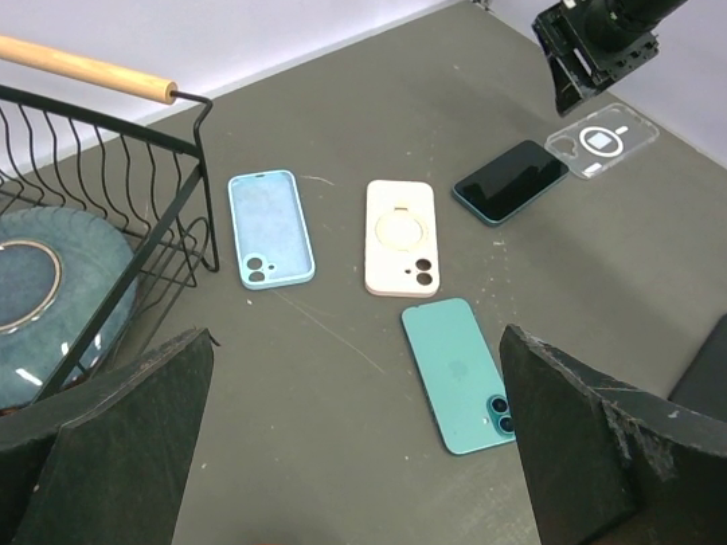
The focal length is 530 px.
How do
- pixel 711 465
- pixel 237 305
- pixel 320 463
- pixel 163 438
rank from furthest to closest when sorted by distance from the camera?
pixel 237 305, pixel 320 463, pixel 163 438, pixel 711 465

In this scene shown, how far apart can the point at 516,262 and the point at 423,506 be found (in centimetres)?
27.1

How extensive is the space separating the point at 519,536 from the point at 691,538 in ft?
1.31

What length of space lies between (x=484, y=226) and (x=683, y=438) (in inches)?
20.94

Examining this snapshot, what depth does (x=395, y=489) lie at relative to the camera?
429 millimetres

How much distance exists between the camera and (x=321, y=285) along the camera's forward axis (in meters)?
0.54

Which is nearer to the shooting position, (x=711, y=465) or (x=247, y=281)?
(x=711, y=465)

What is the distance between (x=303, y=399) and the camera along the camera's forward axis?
468 millimetres

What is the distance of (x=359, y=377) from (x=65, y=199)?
38.7 centimetres

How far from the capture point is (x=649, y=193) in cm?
63.5

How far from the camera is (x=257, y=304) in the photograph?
1.704 ft

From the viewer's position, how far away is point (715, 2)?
63.4 cm

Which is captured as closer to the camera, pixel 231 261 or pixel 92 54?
pixel 231 261

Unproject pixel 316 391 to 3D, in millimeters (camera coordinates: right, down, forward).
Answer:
(-43, 107, 473)

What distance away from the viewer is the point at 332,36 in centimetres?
79.3

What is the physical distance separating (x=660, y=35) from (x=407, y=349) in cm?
56.0

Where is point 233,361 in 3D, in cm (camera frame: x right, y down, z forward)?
(-12.1, 8.3, 48.3)

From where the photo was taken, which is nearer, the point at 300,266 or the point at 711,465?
the point at 711,465

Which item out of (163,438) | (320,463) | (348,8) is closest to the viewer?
(163,438)

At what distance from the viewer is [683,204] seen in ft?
2.06

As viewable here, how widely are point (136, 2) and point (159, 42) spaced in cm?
5.5

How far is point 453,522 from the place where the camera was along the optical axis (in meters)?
0.42

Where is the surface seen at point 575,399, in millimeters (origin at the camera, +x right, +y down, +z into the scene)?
(40, 24, 98)
